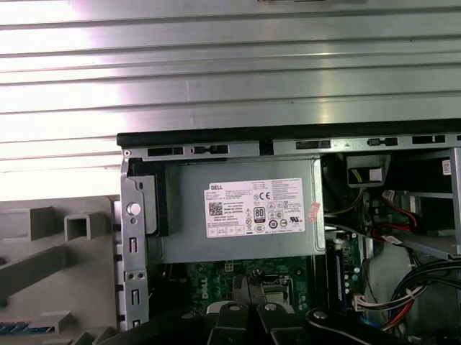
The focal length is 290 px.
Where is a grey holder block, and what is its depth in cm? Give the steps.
Position in the image: (90, 226)
Edges: (64, 228), (107, 224)
Size in the image = sqrt((107 - 64)**2 + (228 - 224)**2) = 43 px
Actual size ~ 5.0 cm
Depth = focal length * actual size / size in the image = 290 * 5.0 / 43 = 33.7 cm
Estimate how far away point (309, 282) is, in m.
0.36
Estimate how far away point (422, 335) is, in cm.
38.0
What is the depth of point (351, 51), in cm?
39.2
